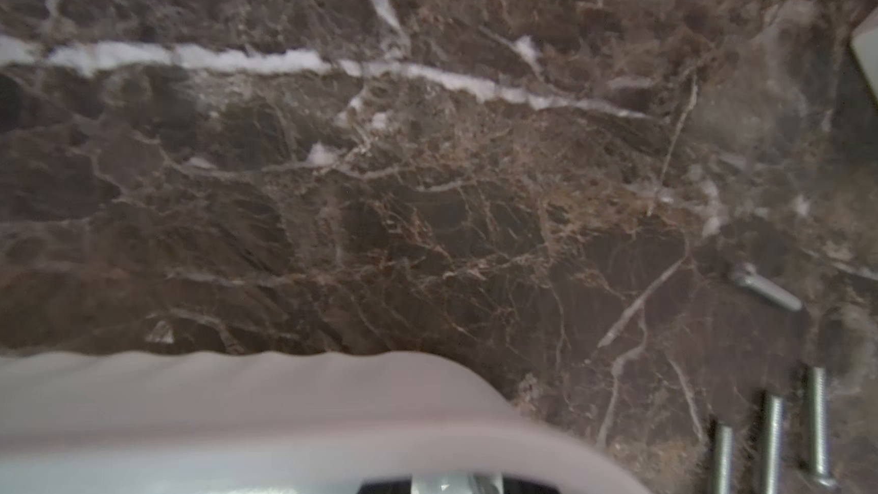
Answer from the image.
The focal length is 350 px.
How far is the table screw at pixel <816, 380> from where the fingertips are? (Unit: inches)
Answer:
The table screw at pixel <816, 380> lies roughly 5.9in from the fingertips.
